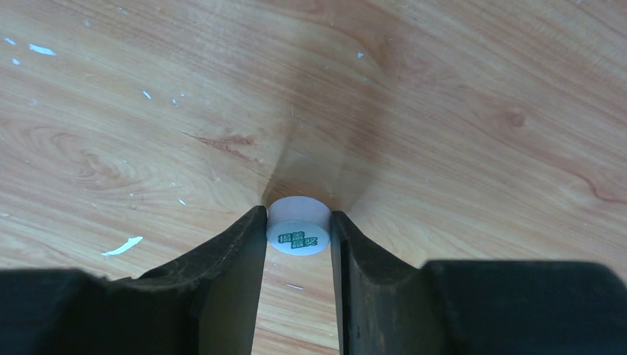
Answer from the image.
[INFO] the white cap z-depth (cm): 13.9
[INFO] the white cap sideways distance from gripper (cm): 0.1 right
